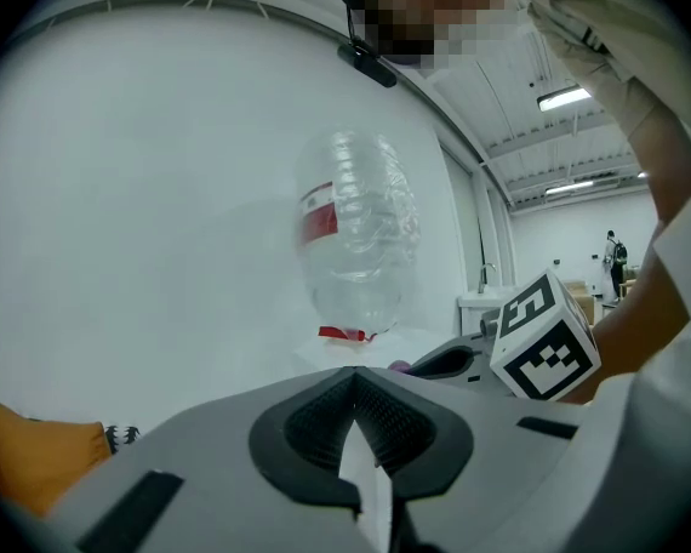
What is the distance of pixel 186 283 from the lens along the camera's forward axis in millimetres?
373

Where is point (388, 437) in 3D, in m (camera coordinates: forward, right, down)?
(0.071, 0.020, 0.079)

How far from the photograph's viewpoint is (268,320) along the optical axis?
1.560 feet

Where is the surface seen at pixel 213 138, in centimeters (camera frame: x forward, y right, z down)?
(38.8, -38.3, -39.5)

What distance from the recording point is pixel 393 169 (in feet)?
1.017

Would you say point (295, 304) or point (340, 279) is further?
point (295, 304)

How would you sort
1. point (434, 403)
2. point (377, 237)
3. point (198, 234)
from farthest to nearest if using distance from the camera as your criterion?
point (198, 234), point (377, 237), point (434, 403)

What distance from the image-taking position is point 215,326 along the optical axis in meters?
0.410

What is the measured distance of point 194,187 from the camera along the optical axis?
374 mm

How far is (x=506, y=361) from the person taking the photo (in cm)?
10.0

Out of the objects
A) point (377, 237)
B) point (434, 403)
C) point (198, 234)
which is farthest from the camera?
point (198, 234)

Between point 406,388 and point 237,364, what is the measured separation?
0.506 metres

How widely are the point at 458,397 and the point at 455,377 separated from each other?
0.121 meters

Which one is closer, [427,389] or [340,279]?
[427,389]

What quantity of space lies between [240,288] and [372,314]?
1.151 feet

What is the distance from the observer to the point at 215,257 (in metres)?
0.414

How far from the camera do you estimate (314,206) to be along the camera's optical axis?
0.337 meters

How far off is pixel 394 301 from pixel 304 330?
315 mm

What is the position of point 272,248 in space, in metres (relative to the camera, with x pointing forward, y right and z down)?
(0.487, -0.204, -0.079)

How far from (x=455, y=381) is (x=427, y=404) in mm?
129

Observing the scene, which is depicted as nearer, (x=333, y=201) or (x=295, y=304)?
(x=333, y=201)

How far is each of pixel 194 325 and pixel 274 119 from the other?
679 millimetres

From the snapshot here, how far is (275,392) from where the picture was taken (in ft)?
0.250
